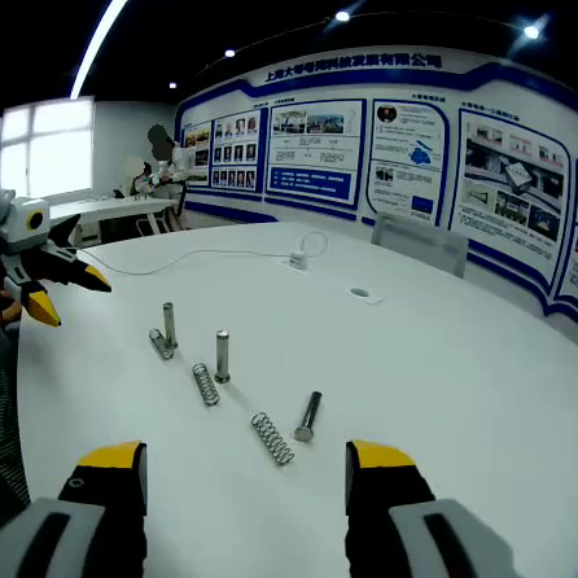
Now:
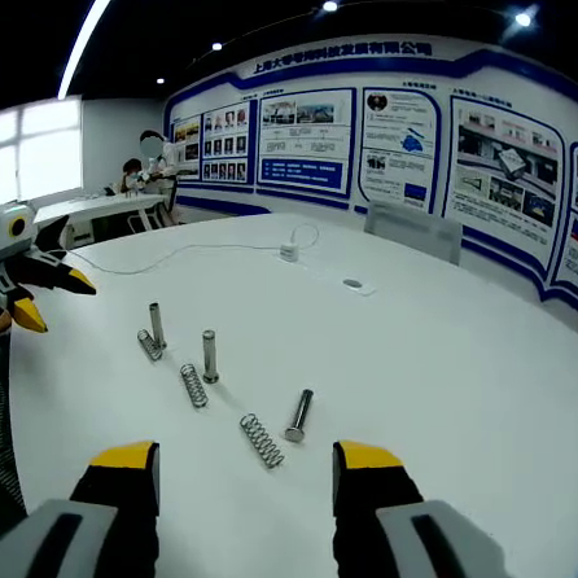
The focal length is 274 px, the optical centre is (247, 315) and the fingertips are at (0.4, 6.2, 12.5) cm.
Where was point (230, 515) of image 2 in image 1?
[239, 511]
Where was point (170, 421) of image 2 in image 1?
[180, 419]
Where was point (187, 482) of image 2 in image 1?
[196, 478]
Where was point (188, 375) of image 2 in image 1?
[200, 374]
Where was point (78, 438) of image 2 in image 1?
[86, 433]
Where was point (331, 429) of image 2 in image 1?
[338, 430]
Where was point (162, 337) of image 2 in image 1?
[174, 337]
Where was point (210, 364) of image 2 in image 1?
[222, 365]
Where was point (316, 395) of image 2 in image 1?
[324, 397]
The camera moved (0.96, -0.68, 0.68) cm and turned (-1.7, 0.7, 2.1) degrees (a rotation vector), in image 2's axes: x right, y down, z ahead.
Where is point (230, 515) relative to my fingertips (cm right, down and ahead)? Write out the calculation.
In image 1: (239, 511)
Lens distortion: too large to triangulate
Depth by eye ~ 15.7 cm
Right of the camera ~ -1.2 cm
Down from the camera ~ 14.2 cm
From the fingertips = (right, down, depth) - fingertips = (-1.2, 14.2, 15.7) - (0.4, 6.2, 12.5) = (-1.6, 8.0, 3.2) cm
Would closing now pinch that exact spot? no
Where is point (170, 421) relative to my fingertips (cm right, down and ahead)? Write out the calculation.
In image 1: (180, 419)
Lens distortion: too large to triangulate
Depth by eye ~ 23.0 cm
Right of the camera ~ -7.0 cm
Down from the camera ~ 9.7 cm
From the fingertips = (right, down, depth) - fingertips = (-7.0, 9.7, 23.0) - (0.4, 6.2, 12.5) = (-7.4, 3.5, 10.5) cm
Would closing now pinch that exact spot? no
